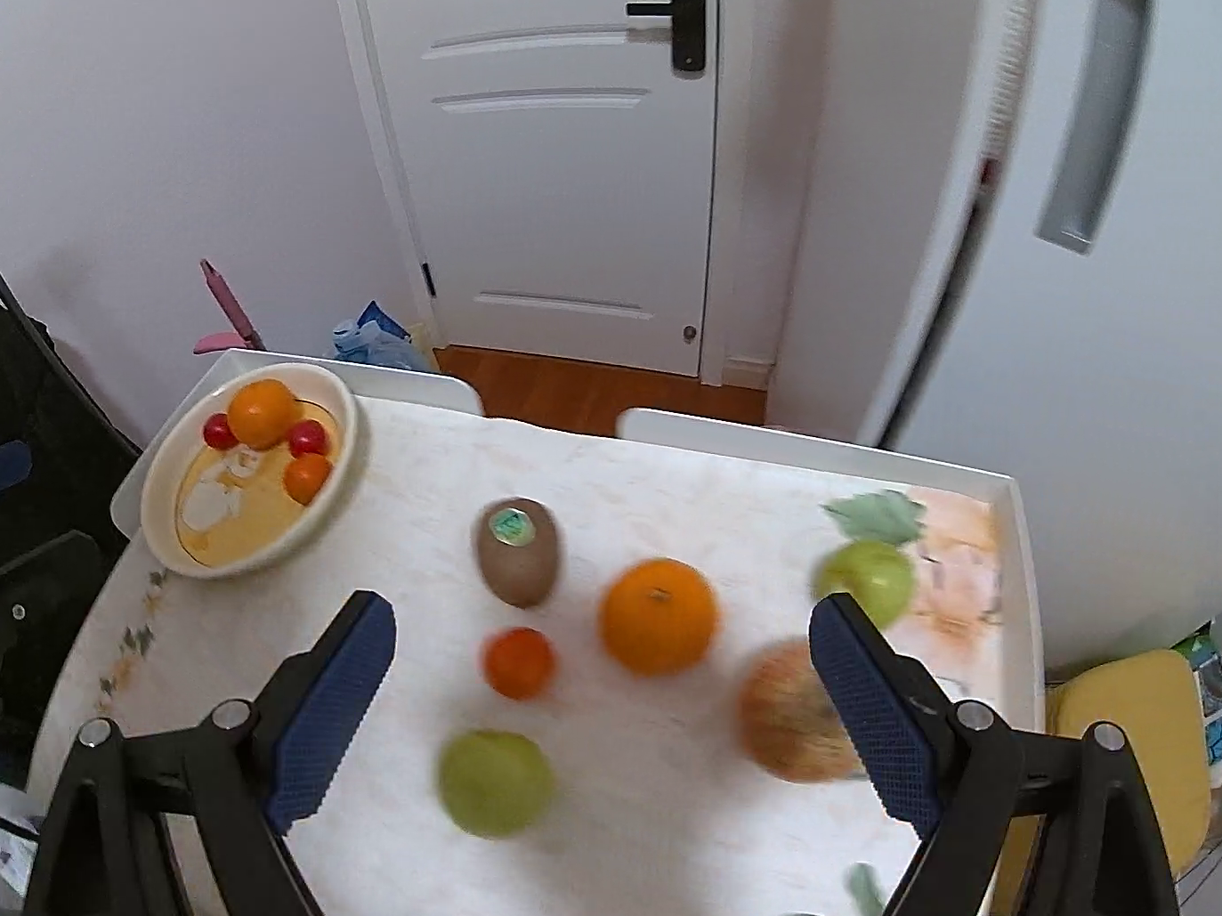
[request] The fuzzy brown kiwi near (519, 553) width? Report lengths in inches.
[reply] Approx. 1.8 in
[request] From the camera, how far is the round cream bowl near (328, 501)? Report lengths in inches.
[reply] Approx. 12.3 in
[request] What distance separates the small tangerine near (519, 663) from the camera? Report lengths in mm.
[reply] Approx. 246 mm
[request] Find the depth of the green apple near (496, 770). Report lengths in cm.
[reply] Approx. 19.6 cm
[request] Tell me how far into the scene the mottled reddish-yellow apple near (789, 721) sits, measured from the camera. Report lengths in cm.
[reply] Approx. 19.3 cm
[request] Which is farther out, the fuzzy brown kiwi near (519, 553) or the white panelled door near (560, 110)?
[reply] The white panelled door
